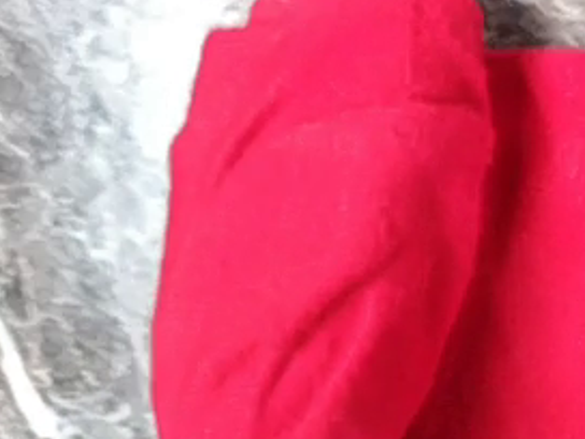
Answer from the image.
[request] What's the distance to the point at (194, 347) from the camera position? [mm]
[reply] It's 68 millimeters away.
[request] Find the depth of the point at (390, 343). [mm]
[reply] Looks like 67 millimeters.
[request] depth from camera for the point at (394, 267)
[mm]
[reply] Somewhere near 67 millimeters.
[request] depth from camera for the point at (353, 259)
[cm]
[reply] It's 6.5 centimeters away.
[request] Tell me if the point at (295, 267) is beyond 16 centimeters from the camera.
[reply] Nope.
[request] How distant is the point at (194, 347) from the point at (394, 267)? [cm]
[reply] That's roughly 2.0 centimeters.
